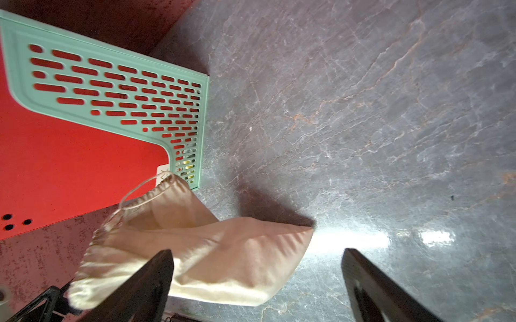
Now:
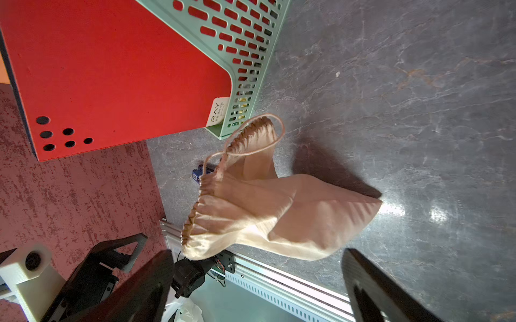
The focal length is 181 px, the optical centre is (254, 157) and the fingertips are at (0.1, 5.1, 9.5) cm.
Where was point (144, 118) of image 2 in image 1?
[85, 193]
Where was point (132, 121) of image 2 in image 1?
[72, 198]
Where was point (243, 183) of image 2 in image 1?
[145, 232]
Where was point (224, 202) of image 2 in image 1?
[111, 250]
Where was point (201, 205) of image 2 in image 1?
[87, 255]
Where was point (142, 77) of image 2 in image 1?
[76, 163]
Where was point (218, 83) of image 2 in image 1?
[157, 155]
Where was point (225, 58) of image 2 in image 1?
[153, 135]
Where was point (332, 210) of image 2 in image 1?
[260, 246]
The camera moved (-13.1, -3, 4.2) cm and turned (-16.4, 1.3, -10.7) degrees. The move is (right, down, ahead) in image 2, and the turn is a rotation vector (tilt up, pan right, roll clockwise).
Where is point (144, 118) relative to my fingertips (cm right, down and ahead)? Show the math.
Match in image 1: (85, 193)
Lens distortion: small
With the camera's turn undone = (85, 193) rotated by (16.4, -1.3, 10.7) degrees = (77, 108)
Disparity in x = 77 - 144 = -67 px
Pixels from centre = 77 - 254 = -177 px
Depth = (focal length × move right - pixels from centre × move ahead) / disparity = (181 × (-13.1) - (-177) × 4.2) / (-67) = (-2371.1 - (-743.4)) / (-67) = -1627.7 / (-67) = 24.3 cm
Right of the camera ≈ -14.8 cm
Down from the camera ≈ -4.9 cm
From the fingertips = (right, down, depth) - fingertips = (-14.8, -4.9, 24.3) - (0.1, 5.1, 9.5) = (-14.9, -10.0, 14.8) cm
Is that point where the fingertips would close? no
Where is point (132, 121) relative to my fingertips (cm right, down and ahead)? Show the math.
Match in image 1: (72, 198)
Lens distortion: small
With the camera's turn undone = (72, 198) rotated by (16.4, -1.3, 10.7) degrees = (63, 110)
Disparity in x = 63 - 132 = -69 px
Pixels from centre = 63 - 254 = -191 px
Depth = (focal length × move right - pixels from centre × move ahead) / disparity = (181 × (-13.1) - (-191) × 4.2) / (-69) = (-2371.1 - (-802.2)) / (-69) = -1568.9 / (-69) = 22.7 cm
Right of the camera ≈ -15.3 cm
Down from the camera ≈ -4.2 cm
From the fingertips = (right, down, depth) - fingertips = (-15.3, -4.2, 22.7) - (0.1, 5.1, 9.5) = (-15.4, -9.3, 13.2) cm
Is that point where the fingertips would close? no
